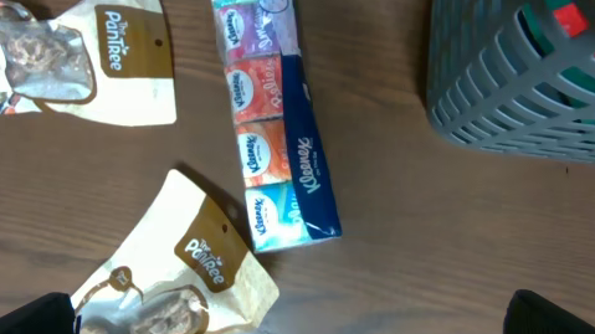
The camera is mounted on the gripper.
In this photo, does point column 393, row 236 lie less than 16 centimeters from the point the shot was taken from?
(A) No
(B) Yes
(A)
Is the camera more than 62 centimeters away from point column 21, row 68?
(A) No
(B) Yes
(A)
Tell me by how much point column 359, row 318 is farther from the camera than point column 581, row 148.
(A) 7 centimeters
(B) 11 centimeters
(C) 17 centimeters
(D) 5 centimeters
(A)
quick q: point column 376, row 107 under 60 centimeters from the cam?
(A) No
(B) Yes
(B)
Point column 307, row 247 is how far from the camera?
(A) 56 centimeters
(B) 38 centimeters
(B)
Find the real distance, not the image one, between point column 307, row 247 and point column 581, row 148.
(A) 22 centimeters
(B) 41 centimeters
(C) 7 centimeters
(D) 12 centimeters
(A)
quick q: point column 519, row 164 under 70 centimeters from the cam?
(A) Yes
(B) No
(A)
